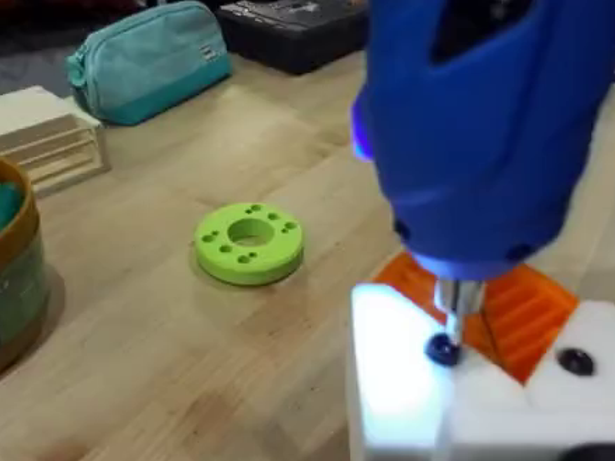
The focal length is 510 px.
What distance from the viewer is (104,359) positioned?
0.338 metres

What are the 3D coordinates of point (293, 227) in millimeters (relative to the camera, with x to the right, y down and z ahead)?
(-11, -2, 431)

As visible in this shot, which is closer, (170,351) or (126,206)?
(170,351)

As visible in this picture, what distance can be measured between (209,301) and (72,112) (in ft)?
0.809

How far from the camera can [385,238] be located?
0.461 metres

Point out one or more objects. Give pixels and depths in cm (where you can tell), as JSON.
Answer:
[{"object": "white holder", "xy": [517, 401]}, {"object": "dark screw", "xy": [441, 349]}, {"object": "bright green disc", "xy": [248, 241], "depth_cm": 43.7}]

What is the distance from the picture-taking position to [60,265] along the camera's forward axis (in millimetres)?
404

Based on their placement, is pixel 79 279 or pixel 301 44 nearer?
pixel 79 279

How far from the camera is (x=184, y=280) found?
400mm

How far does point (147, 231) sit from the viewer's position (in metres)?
0.443

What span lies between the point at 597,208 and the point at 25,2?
4.469ft

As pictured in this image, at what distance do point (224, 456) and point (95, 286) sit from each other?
17.1cm

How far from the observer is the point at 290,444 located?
0.299 m

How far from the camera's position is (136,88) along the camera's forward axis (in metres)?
0.582

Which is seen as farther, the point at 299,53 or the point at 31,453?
the point at 299,53

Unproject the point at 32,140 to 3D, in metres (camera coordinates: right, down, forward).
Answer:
(-0.246, -0.081, 0.469)

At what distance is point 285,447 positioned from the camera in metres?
0.298

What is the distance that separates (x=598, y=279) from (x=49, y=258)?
1.502ft
